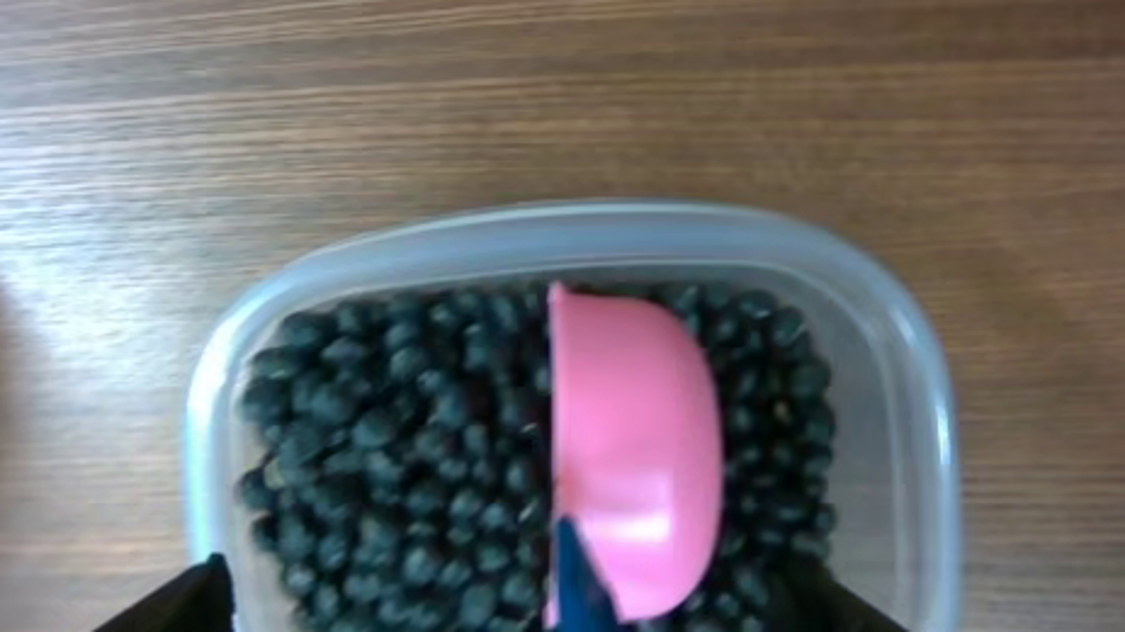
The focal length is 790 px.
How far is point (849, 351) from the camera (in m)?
0.196
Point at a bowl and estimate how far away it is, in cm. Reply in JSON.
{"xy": [623, 241], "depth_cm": 16.2}
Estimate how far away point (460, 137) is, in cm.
23.5
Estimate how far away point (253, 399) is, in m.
0.171
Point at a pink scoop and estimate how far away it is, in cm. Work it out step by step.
Pixel: (640, 429)
Edge pixels: (634, 301), (639, 619)
Size in the image = √((639 − 634)² + (619 − 301)²) = 318 px
Physical size ≈ 6.8 cm
Distance from the camera = focal length × physical size ÷ size in the image = 790 × 6.8 ÷ 318 = 16.9 cm
